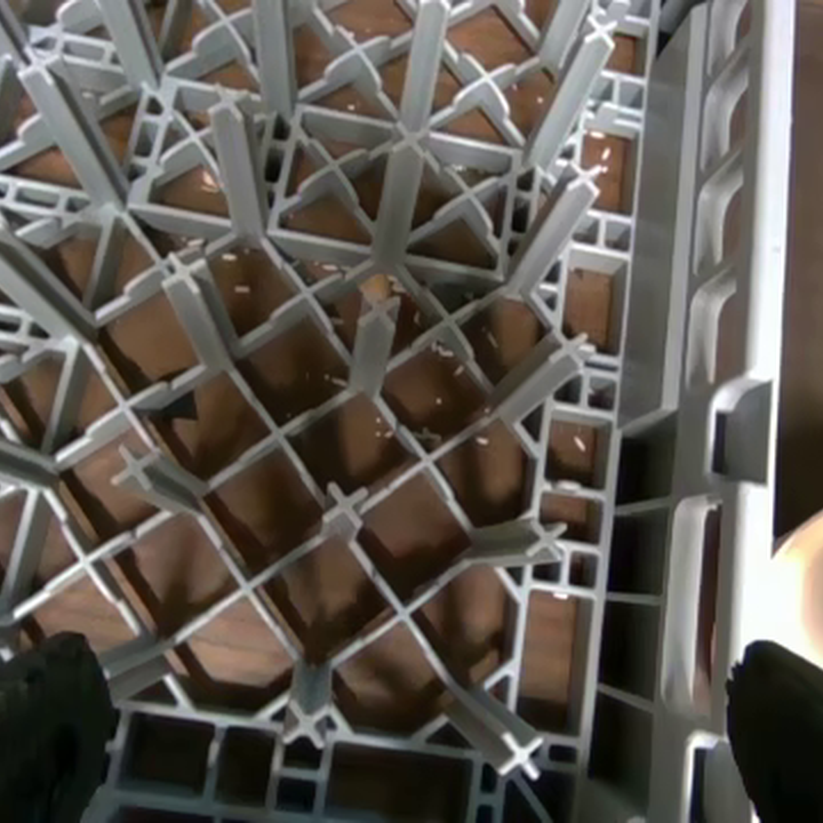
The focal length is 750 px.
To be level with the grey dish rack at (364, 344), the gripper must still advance 142 millimeters.
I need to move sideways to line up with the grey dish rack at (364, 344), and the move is 16 millimeters to the left.
